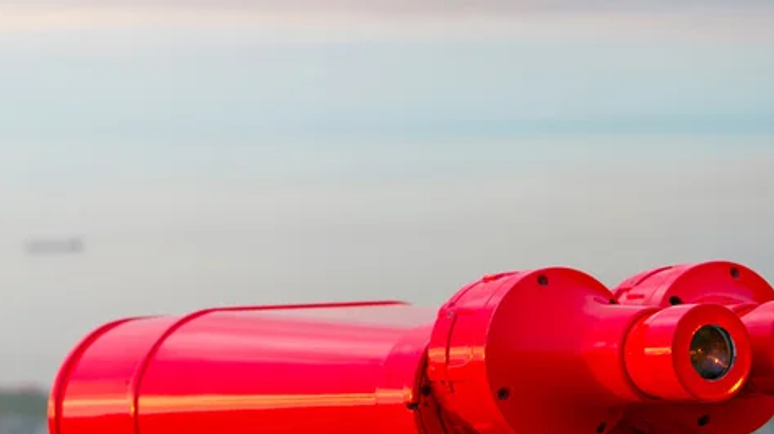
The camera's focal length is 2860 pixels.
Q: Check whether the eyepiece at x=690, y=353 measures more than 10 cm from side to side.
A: no
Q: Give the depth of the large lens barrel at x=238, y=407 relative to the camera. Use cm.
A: About 213.6 cm.
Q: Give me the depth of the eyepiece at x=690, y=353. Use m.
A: Roughly 1.892 m from the viewpoint.
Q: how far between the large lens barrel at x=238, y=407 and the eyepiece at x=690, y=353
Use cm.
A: They're about 40.4 cm apart.
